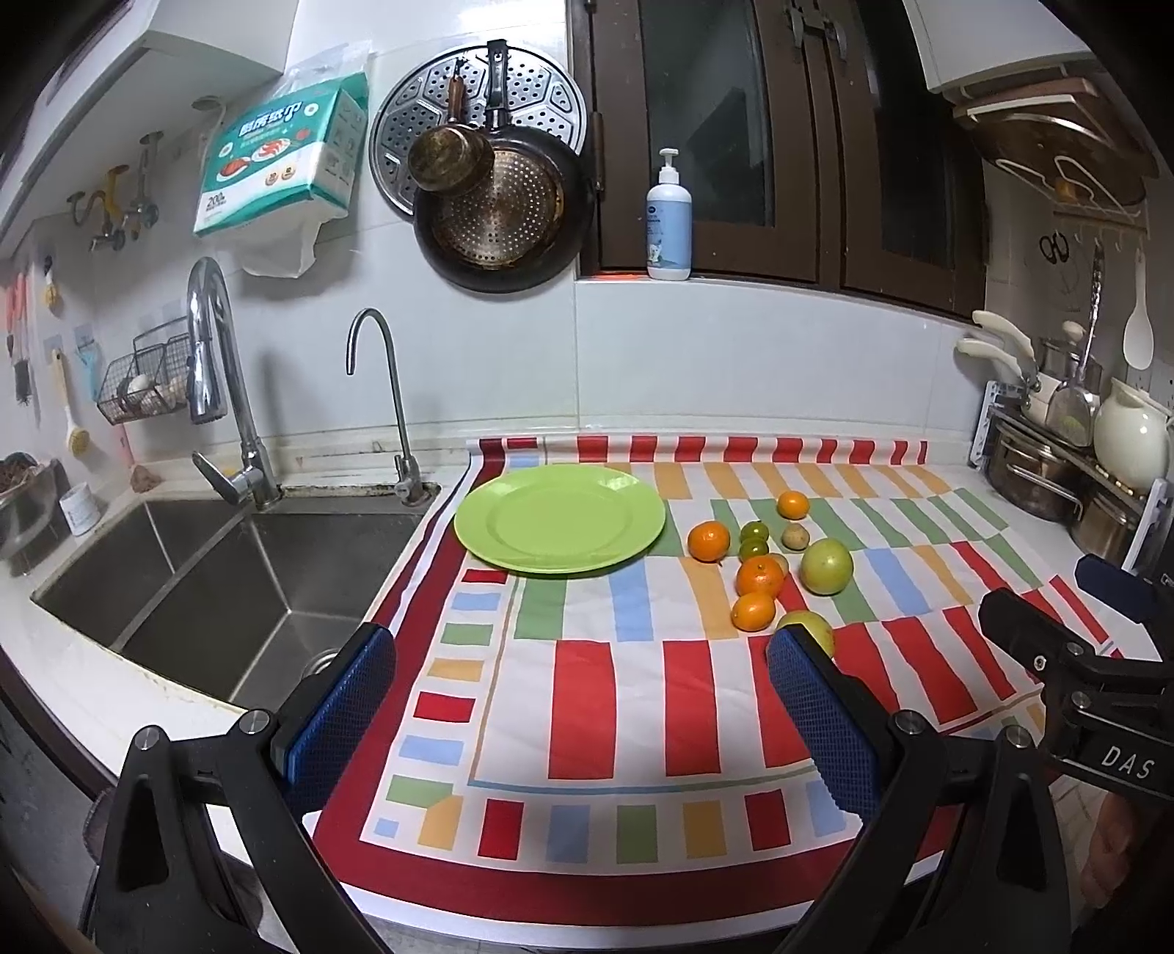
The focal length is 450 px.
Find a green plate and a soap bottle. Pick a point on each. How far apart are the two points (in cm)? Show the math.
Green plate: at (556, 518), depth ≈ 48.8 cm
Soap bottle: at (670, 203), depth ≈ 48.2 cm
Offset in the image plane ≈ 42.4 cm
Depth offset = 48.8 - 48.2 = 0.6 cm
Total distance = sqrt(offset in the image plane^2 + depth offset^2) = sqrt(42.4^2 + 0.6^2) = 42.4 cm
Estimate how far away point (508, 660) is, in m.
0.317
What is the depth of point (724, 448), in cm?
61.0
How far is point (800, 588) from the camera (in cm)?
37.3
